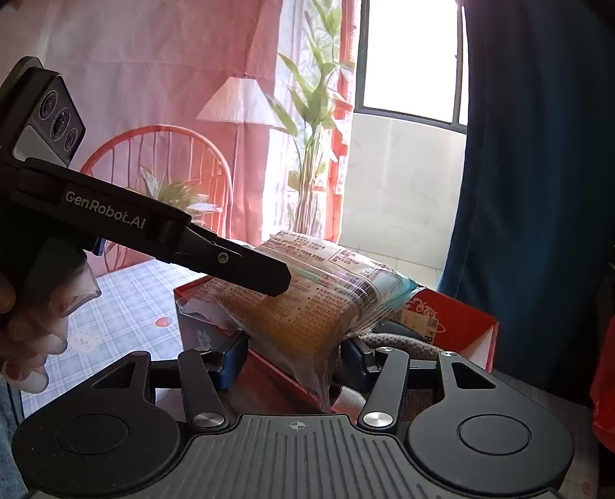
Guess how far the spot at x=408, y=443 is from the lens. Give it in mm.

48 mm.

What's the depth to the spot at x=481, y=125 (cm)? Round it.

32 cm.

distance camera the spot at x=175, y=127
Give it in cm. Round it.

54 cm.

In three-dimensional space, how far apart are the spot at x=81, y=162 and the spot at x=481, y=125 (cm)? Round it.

71 cm.

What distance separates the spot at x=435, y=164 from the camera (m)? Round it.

1.71 m.

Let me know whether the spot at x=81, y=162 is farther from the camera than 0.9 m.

No.

